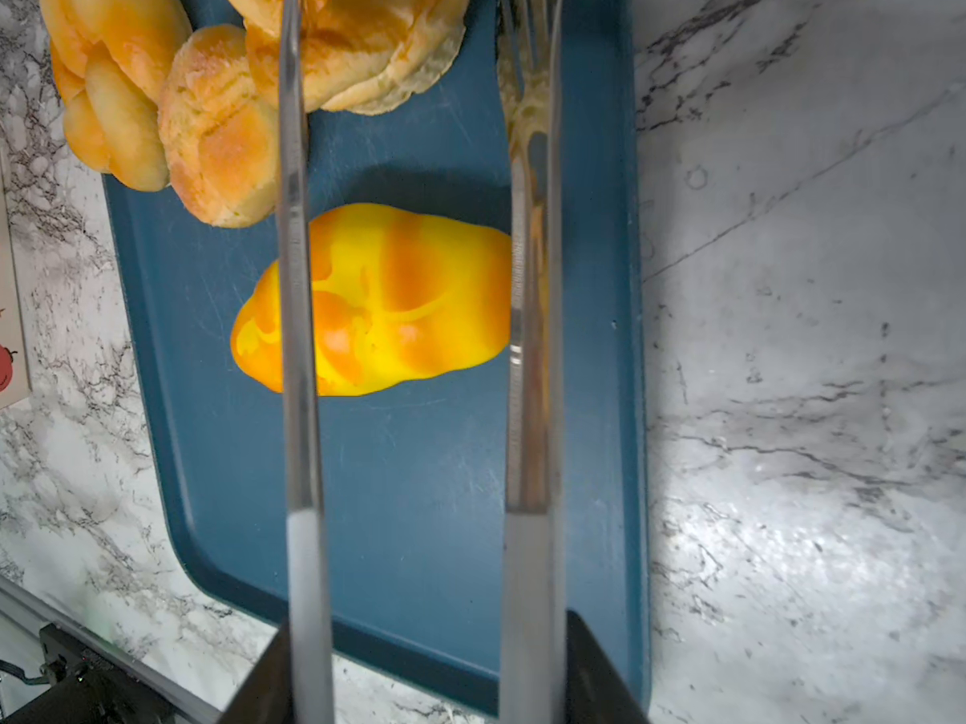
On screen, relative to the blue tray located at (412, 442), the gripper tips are lower.
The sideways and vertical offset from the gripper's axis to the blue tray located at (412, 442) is 0.008 m left and 0.040 m down.
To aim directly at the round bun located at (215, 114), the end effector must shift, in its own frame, up.
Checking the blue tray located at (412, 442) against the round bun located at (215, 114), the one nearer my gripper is the blue tray.
